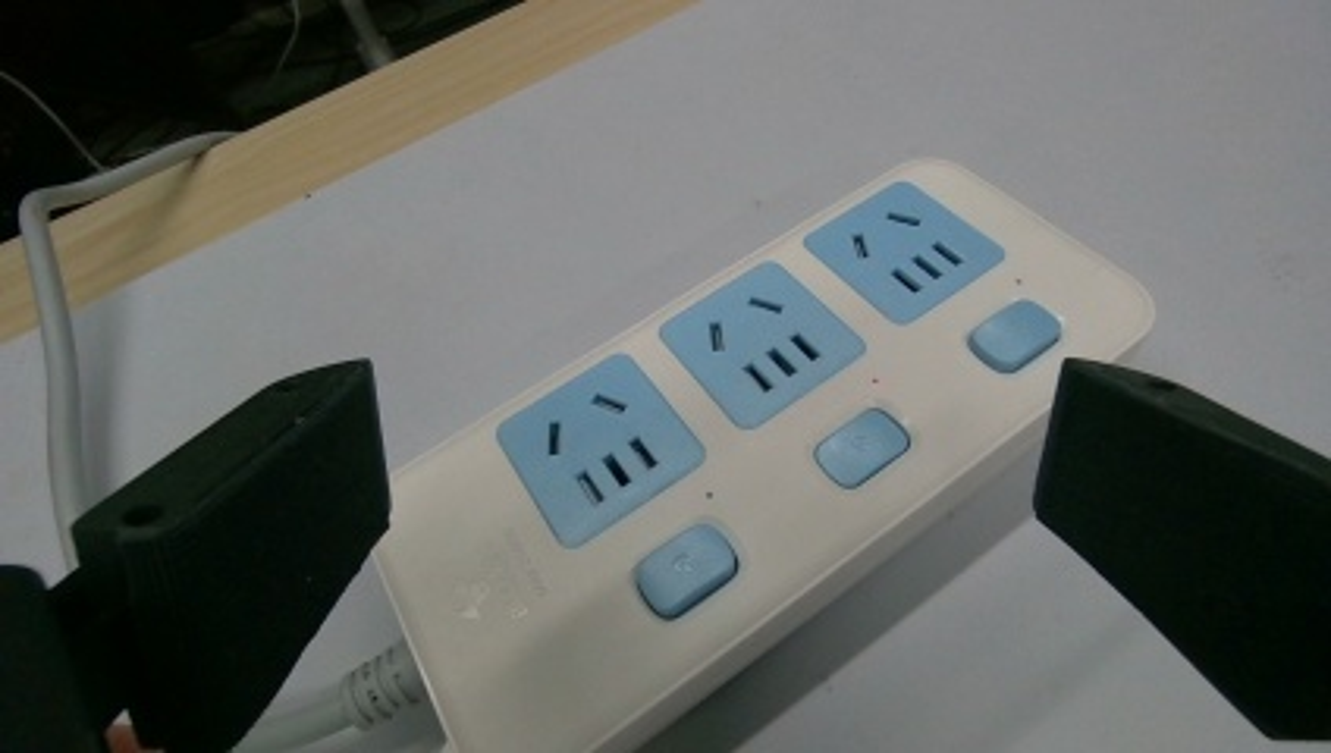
To slide the power strip toward the blue button near 871,440, which way do I push it, left or right, from the camera's view?
A) right B) left
=> A)
After rotating the photo 90 degrees clockwise, is the blue button near 871,440 lower or higher than the power strip?
A) lower B) higher
=> A)
